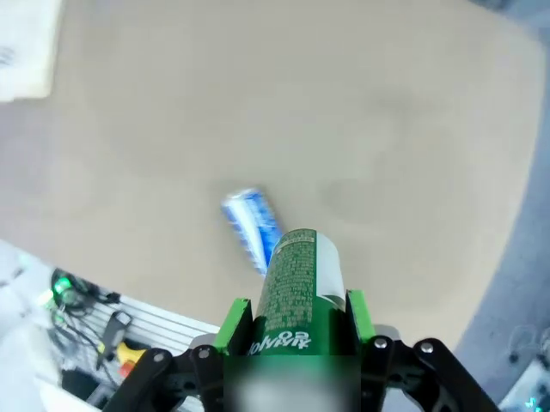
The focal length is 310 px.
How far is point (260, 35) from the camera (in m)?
0.350
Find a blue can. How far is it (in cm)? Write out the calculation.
Pixel: (249, 214)
Opposite edges: (240, 239), (275, 219)
Size in pixels = sqrt((275 - 240)^2 + (239 - 219)^2) = 40 px
Real size ≈ 4.8 cm
Distance = focal length * real size / size in pixels = 310 * 4.8 / 40 = 37.2 cm
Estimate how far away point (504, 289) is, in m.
1.136
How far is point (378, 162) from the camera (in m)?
0.369
